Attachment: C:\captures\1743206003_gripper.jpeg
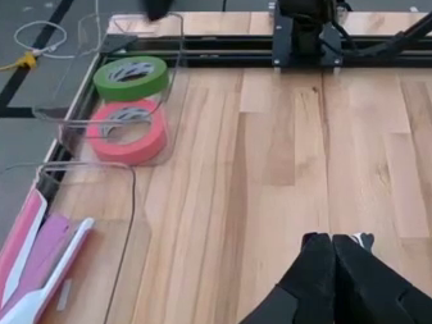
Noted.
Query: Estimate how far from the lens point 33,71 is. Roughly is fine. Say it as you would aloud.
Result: eight feet
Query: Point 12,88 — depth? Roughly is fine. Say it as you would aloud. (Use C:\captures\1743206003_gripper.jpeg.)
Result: seven feet
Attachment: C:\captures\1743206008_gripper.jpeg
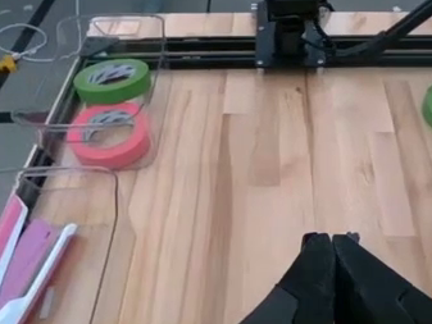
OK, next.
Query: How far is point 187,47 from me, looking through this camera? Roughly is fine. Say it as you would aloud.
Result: three feet
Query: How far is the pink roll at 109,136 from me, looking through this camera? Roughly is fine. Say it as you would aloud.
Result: two feet
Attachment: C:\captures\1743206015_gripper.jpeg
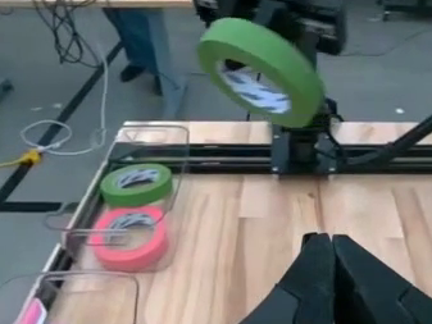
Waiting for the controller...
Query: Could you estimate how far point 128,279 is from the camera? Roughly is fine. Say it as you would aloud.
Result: two feet
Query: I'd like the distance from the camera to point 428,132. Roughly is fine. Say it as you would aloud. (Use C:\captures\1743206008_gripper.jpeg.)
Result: two feet
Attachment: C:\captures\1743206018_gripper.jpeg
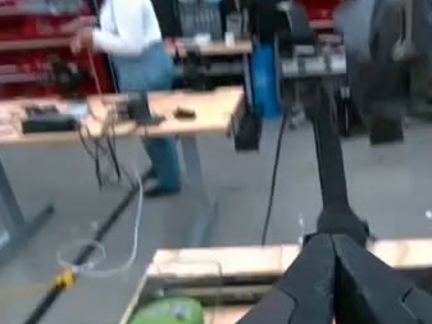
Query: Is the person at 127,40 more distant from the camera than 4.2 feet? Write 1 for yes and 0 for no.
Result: 1
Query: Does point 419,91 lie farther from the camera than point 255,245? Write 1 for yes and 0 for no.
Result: 0
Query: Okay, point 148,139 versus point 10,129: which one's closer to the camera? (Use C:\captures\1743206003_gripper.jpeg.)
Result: point 148,139
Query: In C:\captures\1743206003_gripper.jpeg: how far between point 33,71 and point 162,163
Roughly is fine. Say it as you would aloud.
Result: six feet
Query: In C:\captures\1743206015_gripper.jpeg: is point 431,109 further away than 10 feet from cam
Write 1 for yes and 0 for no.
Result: 0
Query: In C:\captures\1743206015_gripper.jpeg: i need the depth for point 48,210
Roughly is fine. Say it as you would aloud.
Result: seven feet
